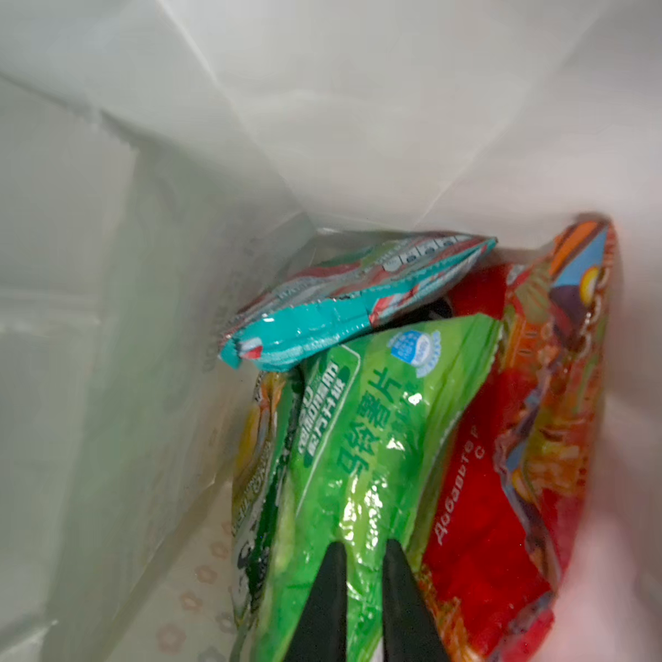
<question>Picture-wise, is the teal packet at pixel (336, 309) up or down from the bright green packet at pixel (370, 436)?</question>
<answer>Up</answer>
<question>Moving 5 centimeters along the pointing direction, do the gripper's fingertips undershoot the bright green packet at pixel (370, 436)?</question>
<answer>Nope</answer>
